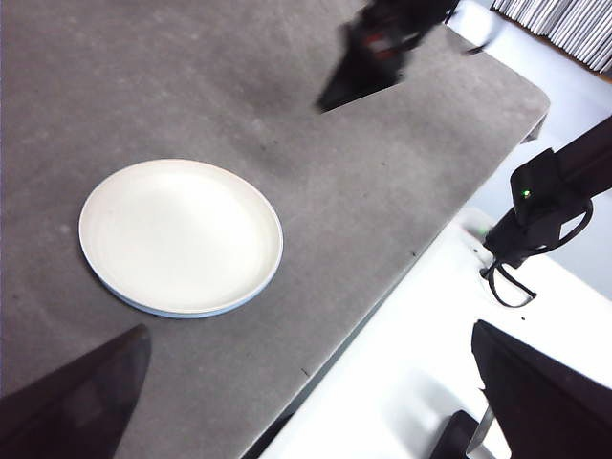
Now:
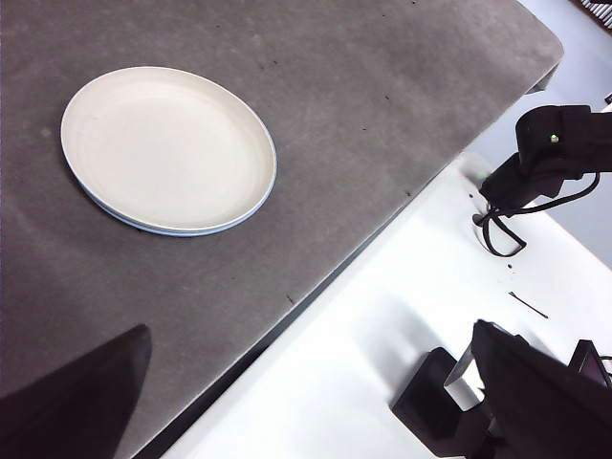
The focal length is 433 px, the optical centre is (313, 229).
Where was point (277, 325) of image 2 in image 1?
[294, 400]
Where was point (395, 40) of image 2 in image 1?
[386, 110]
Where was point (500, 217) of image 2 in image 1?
[506, 268]
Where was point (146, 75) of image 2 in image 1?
[157, 167]
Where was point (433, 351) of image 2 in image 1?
[455, 415]
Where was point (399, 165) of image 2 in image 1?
[401, 227]
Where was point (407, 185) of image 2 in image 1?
[412, 246]
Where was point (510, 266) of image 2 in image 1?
[523, 318]
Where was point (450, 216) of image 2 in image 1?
[457, 273]
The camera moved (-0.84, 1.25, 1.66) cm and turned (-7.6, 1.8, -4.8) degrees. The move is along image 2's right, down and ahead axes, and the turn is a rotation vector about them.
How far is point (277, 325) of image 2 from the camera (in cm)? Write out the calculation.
Same point in image 1: (294, 400)
Lens distortion: small
Without the rotation = (294, 400) rotated by (7.6, -1.8, 4.8) degrees = (270, 334)
Shift in y = 334 − 325 = 9 px, too small to triangulate
Depth by eye ≈ 41.9 cm
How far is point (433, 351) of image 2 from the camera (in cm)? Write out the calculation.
Same point in image 1: (455, 415)
Lens distortion: small
Without the rotation = (455, 415) rotated by (7.6, -1.8, 4.8) degrees = (421, 359)
Shift in x = 421 − 433 = -12 px
Pixels from centre = 421 − 313 = 108 px
Depth = (focal length × move right − pixels from centre × move ahead) / shift = (433 × (-0.84) − 108 × 1.66) / (-12) = (-363.72 − 179.28) / (-12) = -543 / (-12) = 45.2 cm
